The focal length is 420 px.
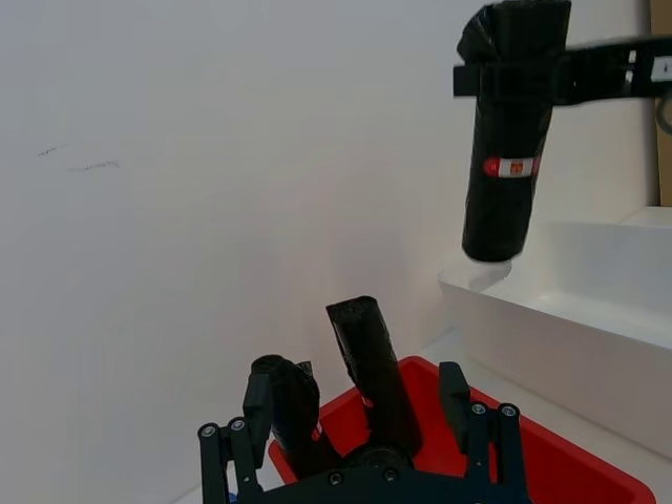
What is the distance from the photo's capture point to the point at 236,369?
0.460m

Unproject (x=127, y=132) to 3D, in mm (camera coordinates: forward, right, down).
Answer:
(384, -197, -106)

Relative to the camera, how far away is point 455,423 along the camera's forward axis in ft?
0.536

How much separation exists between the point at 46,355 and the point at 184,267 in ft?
0.471

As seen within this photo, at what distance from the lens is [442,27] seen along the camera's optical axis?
0.517 meters

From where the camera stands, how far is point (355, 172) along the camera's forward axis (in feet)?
1.617

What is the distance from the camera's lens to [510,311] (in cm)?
40.2

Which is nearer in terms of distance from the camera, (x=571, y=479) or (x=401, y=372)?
(x=571, y=479)

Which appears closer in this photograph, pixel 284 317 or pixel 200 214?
pixel 200 214

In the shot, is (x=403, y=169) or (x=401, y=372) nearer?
(x=401, y=372)

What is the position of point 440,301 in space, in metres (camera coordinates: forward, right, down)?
(0.581, 0.144, 0.078)

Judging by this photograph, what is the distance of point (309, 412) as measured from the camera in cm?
34.6

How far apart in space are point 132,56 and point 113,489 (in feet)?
1.401

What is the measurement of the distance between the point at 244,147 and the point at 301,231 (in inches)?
4.38

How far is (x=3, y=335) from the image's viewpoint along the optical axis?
36.1cm

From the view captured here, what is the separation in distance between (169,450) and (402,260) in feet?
1.137

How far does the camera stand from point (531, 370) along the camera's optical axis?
41.7 cm
